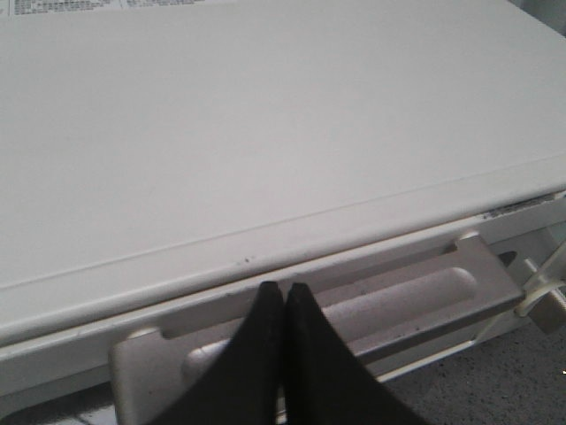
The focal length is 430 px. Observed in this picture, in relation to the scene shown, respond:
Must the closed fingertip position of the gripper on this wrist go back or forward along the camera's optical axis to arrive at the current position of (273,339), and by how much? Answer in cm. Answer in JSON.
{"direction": "back", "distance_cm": 3.0}

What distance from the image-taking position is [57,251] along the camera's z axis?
10.7 centimetres

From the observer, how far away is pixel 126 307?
0.338 ft

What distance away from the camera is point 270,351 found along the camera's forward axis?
0.268 ft

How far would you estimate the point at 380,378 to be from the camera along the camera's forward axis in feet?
0.63

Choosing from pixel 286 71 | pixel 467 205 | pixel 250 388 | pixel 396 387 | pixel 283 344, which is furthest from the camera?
pixel 396 387

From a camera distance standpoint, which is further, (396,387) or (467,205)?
(396,387)

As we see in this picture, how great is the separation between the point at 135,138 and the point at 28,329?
7.3cm

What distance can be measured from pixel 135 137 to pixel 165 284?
0.215 ft

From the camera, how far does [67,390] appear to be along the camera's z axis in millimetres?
142

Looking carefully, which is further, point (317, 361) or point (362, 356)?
point (362, 356)

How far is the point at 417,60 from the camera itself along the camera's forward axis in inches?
8.28

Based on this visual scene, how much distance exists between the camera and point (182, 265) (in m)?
0.11

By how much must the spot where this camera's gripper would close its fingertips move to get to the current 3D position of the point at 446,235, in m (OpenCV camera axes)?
(0.054, -0.020, 0.027)

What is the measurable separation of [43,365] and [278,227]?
2.57 inches

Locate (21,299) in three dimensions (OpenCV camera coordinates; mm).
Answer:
(-58, 23, 98)

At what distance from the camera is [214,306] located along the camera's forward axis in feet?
0.36

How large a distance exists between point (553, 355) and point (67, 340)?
352mm

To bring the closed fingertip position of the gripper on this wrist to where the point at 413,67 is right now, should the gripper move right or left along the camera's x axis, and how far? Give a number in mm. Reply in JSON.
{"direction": "right", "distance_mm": 61}

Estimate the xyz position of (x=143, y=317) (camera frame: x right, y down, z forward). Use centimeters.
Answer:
(-3.3, 2.9, 10.5)

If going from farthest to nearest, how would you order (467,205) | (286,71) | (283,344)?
(286,71) → (467,205) → (283,344)

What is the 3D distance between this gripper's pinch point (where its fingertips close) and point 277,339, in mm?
28

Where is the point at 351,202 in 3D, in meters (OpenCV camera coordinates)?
(0.021, 0.002, 0.134)

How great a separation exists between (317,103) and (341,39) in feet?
0.17

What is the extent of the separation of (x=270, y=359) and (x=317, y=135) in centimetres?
10.2

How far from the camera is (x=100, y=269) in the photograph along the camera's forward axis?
0.347 feet

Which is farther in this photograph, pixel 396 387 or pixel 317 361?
pixel 396 387
